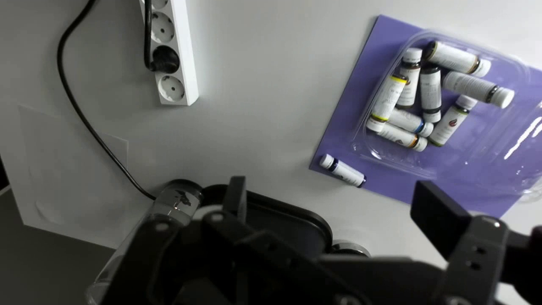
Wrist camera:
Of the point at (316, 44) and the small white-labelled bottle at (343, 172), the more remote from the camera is the small white-labelled bottle at (343, 172).
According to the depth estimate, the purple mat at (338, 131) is 48.3 cm from the camera.
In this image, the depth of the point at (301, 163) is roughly 52.6 cm.
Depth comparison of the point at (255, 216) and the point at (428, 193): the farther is the point at (255, 216).
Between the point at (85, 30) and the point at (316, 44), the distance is 35.2 cm.
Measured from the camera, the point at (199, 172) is 57.6 cm away.
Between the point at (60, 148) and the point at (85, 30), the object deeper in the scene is the point at (60, 148).
